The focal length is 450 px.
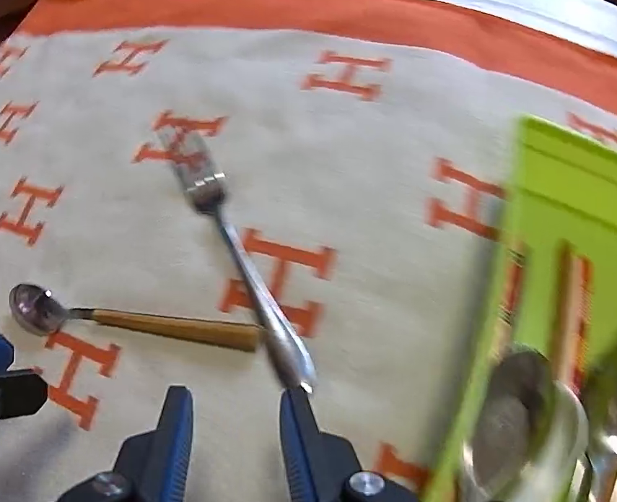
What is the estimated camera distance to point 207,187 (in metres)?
0.23

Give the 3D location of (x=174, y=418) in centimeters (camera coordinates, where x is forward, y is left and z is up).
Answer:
(9.6, 3.1, -4.0)

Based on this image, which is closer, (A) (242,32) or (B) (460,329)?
(B) (460,329)

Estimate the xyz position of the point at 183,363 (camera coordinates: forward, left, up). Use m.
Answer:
(0.189, 0.056, -0.051)

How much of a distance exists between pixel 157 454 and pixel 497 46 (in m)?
0.33

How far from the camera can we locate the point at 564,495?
0.15 m

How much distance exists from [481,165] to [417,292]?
0.09m

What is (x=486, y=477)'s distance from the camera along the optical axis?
0.473 ft

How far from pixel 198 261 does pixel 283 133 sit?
9.0 centimetres

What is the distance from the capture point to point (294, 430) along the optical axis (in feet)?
0.32

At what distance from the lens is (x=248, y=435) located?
172 mm

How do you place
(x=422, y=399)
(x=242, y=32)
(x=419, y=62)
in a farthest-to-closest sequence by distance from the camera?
1. (x=242, y=32)
2. (x=419, y=62)
3. (x=422, y=399)

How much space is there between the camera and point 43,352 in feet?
0.64

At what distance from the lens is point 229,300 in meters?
0.20

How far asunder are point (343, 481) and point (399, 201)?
0.17m

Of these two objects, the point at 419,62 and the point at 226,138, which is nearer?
the point at 226,138

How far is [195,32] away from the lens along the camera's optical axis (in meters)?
0.31
